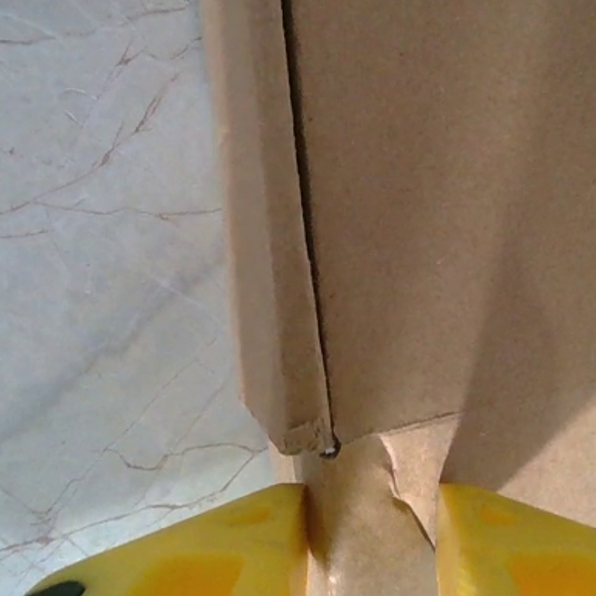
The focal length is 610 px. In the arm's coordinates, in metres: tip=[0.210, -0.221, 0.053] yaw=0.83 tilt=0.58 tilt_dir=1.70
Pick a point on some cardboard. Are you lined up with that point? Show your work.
Cardboard: pixel (568, 179)
Spot straight below the gripper: (371, 518)
Error right in the image ≈ 0.025 m
Error up in the image ≈ 0.051 m
Image right, in the arm's axes = (cos(yaw), sin(yaw)) = (cos(0.83), sin(0.83)) = (0.675, 0.738)
Image up, in the arm's axes = (-sin(yaw), cos(yaw)) = (-0.738, 0.675)
Move = error right * image right + error up * image up = 0.025 * (0.675, 0.738) + 0.051 * (-0.738, 0.675) = (-0.021, 0.053) m
Target = tip + move = (0.210, -0.221) + (-0.021, 0.053) = (0.189, -0.168) m
Length of the move = sqrt((-0.021)^2 + 0.053^2) = 0.057 m
Lined up (within 0.02 m)? 0.057 >= 0.02, so no
